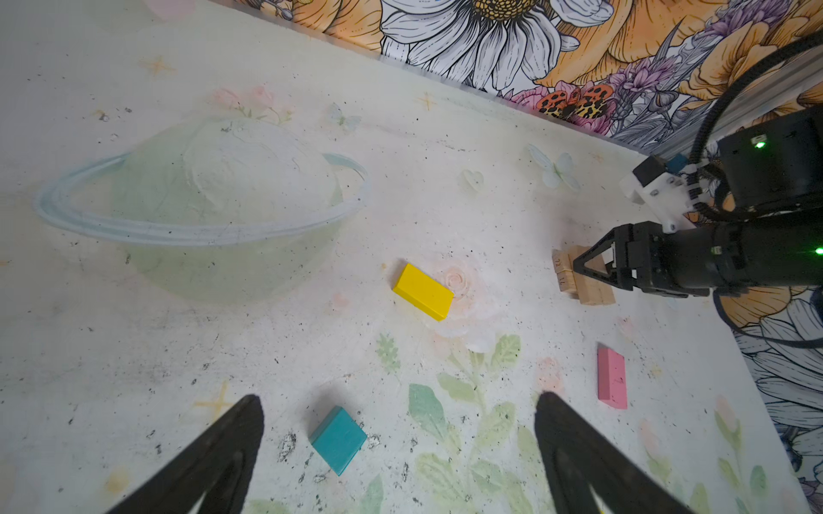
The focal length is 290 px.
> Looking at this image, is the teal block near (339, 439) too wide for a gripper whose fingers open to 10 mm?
yes
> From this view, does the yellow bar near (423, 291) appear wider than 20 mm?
yes
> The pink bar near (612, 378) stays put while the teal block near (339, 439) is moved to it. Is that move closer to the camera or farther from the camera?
farther
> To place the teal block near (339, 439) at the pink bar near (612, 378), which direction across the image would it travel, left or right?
right
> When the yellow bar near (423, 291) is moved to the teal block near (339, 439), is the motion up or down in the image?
down
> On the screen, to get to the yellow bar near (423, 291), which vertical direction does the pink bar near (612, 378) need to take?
up
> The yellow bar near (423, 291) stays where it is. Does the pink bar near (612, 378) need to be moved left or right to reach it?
left
